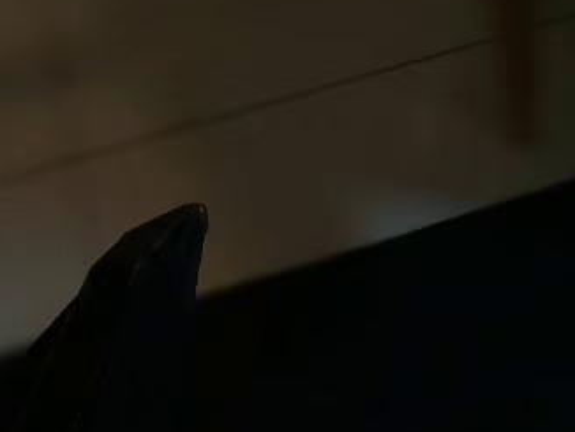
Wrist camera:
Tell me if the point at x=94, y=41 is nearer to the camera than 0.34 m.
no
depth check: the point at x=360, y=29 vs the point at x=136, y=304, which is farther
the point at x=360, y=29
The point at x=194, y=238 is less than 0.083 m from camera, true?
no
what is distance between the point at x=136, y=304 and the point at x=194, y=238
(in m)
about 0.025 m
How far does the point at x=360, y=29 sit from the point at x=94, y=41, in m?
about 0.308 m
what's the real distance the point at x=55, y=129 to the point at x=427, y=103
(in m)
about 0.422 m
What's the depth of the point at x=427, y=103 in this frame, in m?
about 0.782 m
